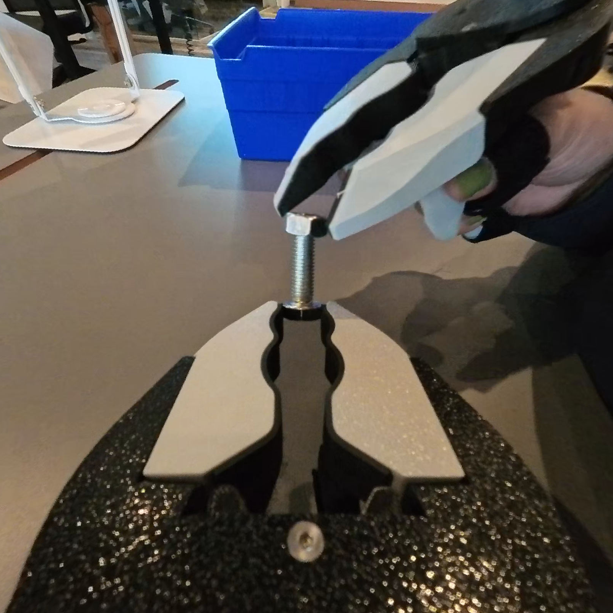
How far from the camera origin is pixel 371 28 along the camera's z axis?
432 millimetres

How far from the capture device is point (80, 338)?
202 millimetres

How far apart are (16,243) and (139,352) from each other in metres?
0.178

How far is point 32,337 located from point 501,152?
0.913 ft

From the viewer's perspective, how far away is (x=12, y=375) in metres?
0.182

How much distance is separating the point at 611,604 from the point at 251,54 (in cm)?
42.4

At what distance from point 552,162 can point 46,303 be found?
0.322m

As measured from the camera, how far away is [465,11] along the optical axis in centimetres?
14.7

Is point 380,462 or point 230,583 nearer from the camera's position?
point 230,583

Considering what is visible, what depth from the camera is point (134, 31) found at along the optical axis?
4.153 metres

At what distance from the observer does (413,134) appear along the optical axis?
10.6 cm

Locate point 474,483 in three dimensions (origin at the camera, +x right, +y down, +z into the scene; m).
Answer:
(0.034, 0.036, 0.060)

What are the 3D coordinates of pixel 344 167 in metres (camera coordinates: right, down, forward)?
(0.017, -0.062, 0.146)

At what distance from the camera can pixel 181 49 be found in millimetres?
3596

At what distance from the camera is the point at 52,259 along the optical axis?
0.831 feet

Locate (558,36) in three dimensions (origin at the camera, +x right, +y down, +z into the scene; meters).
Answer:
(0.081, -0.086, 0.108)

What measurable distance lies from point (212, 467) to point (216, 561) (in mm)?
19

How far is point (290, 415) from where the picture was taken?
170mm

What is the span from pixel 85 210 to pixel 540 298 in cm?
40.6

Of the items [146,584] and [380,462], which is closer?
[146,584]
